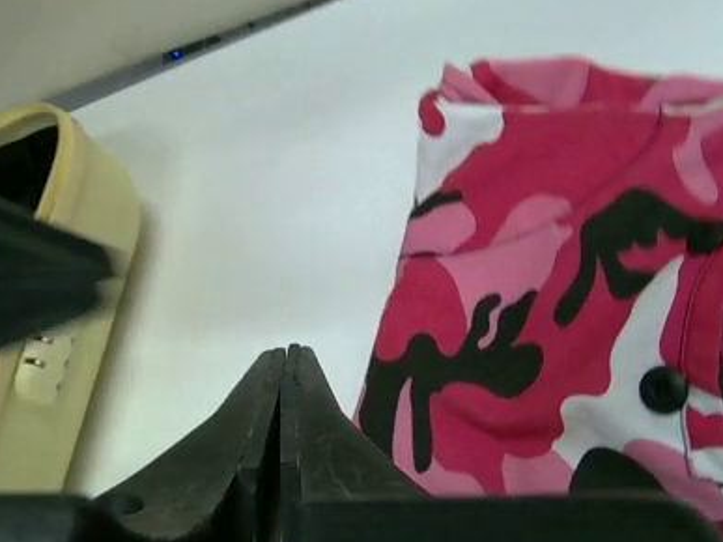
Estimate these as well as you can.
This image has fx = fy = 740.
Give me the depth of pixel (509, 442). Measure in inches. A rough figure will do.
13 in
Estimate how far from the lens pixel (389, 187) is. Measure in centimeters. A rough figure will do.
49 cm
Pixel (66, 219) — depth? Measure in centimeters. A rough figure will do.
49 cm
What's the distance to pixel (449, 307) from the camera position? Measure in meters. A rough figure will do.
0.38 m
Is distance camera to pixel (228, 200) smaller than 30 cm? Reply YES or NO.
NO
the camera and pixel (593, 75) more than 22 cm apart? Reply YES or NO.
YES
